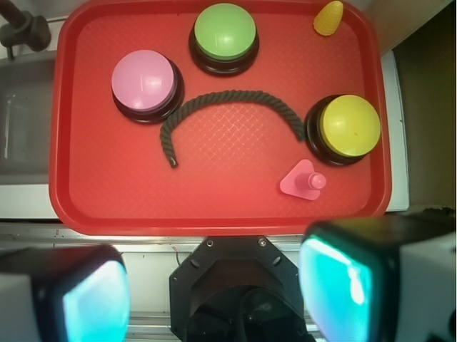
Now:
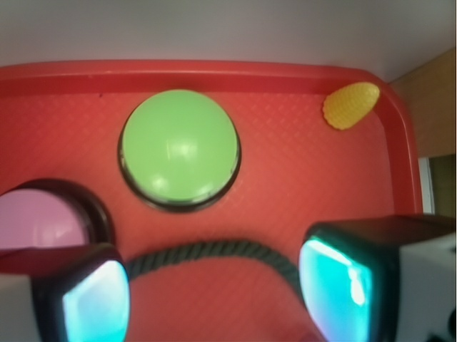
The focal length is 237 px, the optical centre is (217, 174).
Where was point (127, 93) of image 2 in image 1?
[193, 13]
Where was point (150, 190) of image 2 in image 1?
[208, 51]
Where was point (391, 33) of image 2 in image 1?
out of view
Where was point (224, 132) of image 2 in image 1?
[248, 23]
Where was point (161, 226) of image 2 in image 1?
[211, 86]
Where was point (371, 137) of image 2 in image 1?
[348, 43]
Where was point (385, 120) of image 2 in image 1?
[358, 32]
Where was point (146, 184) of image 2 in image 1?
[206, 48]
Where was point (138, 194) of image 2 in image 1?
[199, 63]
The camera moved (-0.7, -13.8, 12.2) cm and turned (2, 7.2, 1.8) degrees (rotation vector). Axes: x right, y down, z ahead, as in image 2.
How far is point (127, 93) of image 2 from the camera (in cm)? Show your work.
Same point in image 1: (193, 13)
Lens distortion: too large to triangulate
Depth: about 17.8 cm
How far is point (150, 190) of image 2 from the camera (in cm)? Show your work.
Same point in image 1: (208, 51)
Lens distortion: small
With the camera's turn undone = (208, 51) rotated by (-2, -7.2, -1.8) degrees = (175, 61)
Parallax in y = 61 - 190 = -129 px
Pixels from centre = 61 - 174 = -113 px
Depth = (focal length * move down - pixels from centre * move ahead) / parallax = (237 * (-13.8) - (-113) * 12.2) / (-129) = (-3270.6 - (-1378.6)) / (-129) = -1892 / (-129) = 14.7 cm
